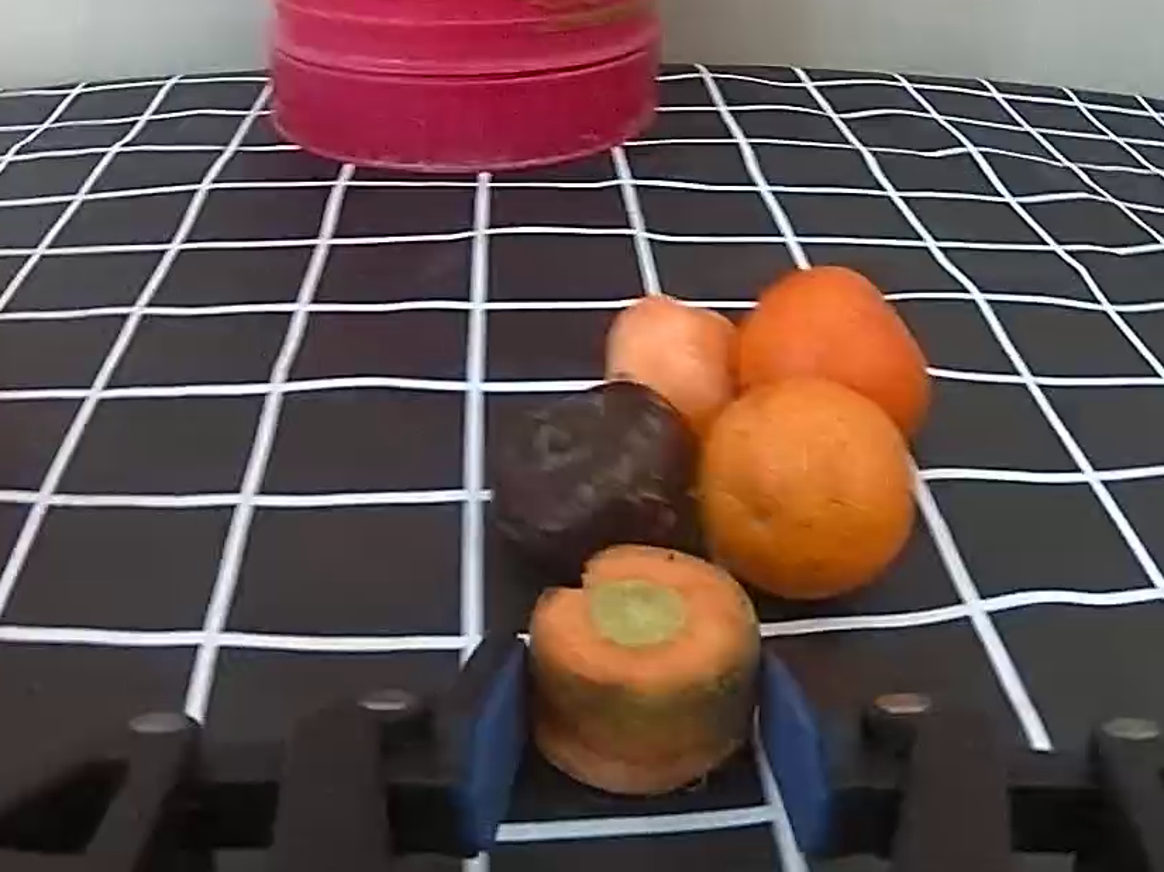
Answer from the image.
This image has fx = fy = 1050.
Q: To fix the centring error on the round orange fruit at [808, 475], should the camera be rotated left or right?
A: Right.
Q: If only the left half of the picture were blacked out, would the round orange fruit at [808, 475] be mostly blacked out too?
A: No.
